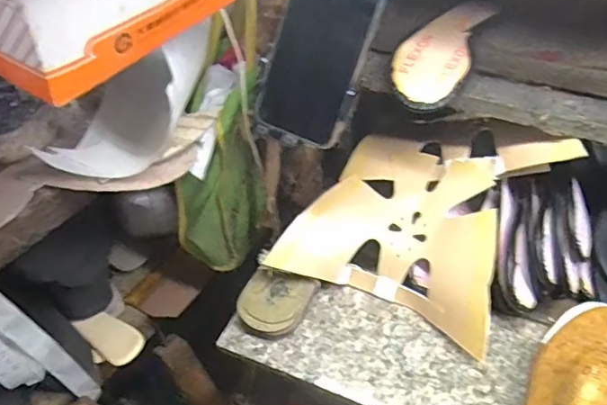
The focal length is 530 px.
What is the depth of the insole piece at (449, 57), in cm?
57.0
